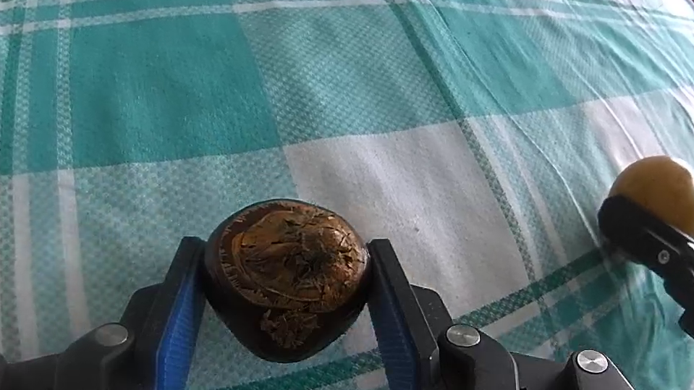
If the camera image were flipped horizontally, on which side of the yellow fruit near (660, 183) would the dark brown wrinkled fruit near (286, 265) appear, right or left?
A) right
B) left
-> A) right
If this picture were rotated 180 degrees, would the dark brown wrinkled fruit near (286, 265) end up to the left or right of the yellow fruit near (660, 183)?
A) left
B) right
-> B) right
